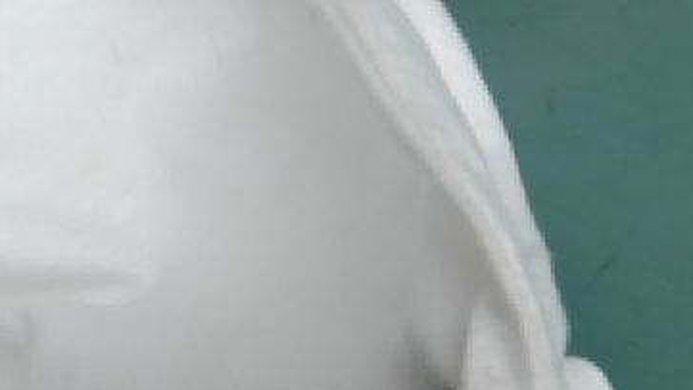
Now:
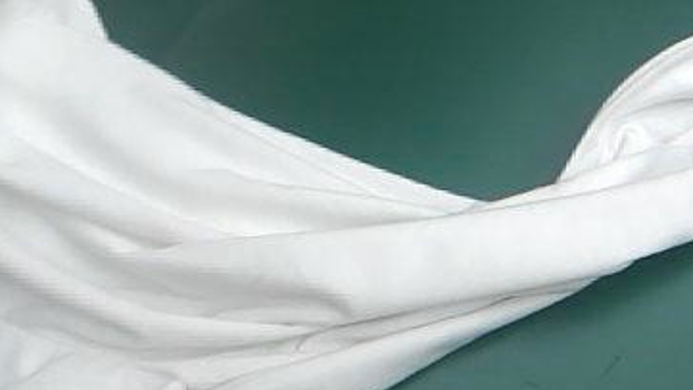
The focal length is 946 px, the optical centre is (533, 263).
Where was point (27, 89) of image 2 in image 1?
out of view
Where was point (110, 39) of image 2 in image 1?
out of view
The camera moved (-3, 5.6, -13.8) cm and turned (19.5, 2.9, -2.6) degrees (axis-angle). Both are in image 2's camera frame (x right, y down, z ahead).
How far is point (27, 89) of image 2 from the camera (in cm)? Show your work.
In image 1: out of view, so can't triangulate
Depth ≈ 43.0 cm
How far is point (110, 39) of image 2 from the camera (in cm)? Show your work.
In image 1: out of view, so can't triangulate
Depth ≈ 45.7 cm
